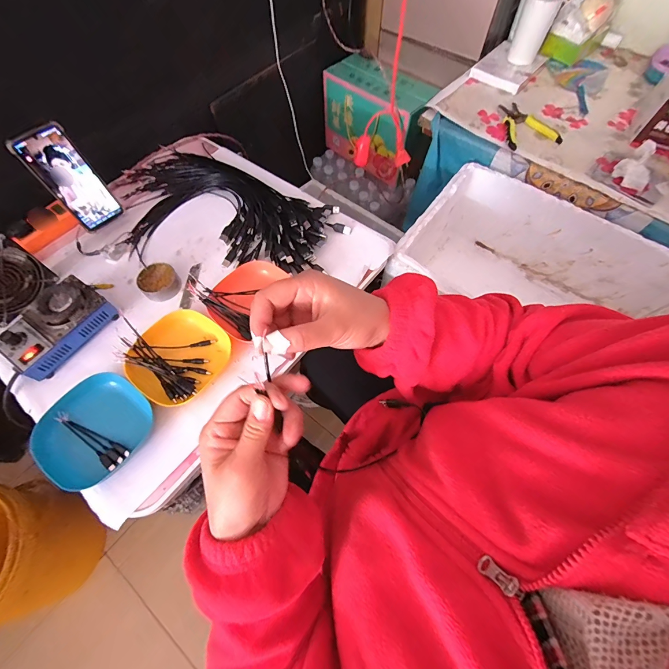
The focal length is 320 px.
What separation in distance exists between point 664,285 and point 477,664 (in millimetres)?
806

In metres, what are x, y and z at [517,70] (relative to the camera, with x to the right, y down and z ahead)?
(0.448, -0.646, 0.794)

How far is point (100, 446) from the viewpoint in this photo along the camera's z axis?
17.79 inches

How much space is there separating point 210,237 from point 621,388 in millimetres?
634

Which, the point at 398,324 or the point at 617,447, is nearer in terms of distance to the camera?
the point at 617,447

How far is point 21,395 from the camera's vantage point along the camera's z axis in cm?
49.6

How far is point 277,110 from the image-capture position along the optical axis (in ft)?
2.923

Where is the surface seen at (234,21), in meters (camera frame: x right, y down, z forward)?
(-0.217, -0.684, 0.709)

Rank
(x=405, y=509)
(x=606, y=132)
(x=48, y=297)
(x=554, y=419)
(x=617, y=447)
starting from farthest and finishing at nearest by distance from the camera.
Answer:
(x=606, y=132)
(x=48, y=297)
(x=405, y=509)
(x=554, y=419)
(x=617, y=447)

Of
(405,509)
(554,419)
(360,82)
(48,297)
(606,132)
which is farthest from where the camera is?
(360,82)

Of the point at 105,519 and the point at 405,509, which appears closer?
the point at 405,509

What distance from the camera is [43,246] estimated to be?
59.9 cm

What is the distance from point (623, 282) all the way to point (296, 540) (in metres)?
0.834

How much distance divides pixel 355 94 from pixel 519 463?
41.62 inches

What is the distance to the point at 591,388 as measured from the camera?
0.755 feet

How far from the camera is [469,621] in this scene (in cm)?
17.7

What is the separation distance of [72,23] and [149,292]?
525 millimetres

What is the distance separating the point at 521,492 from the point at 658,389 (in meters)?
0.103

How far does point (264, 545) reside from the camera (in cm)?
24.8

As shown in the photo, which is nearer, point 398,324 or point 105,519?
point 398,324

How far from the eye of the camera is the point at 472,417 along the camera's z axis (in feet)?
0.957

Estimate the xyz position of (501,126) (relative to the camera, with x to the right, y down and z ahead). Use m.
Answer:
(0.377, -0.469, 0.734)

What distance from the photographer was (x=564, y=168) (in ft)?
2.209
